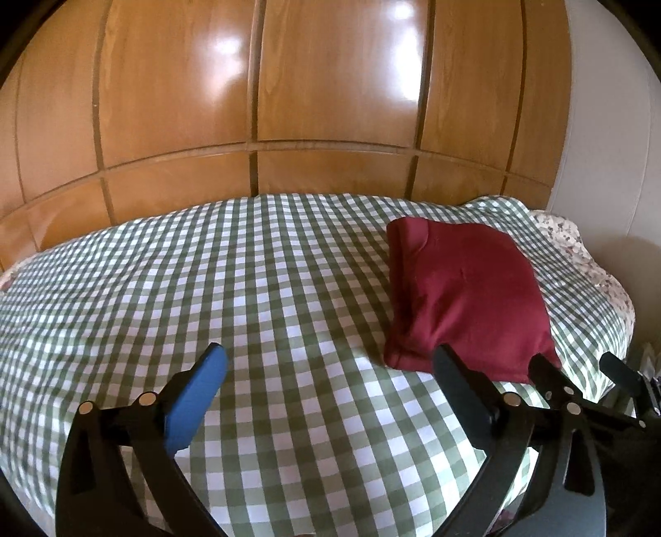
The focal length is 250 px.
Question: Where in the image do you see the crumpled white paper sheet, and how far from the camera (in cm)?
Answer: I can't spot any crumpled white paper sheet.

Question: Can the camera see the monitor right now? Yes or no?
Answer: No.

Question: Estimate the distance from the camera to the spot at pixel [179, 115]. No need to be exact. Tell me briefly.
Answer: Its depth is about 39 cm.

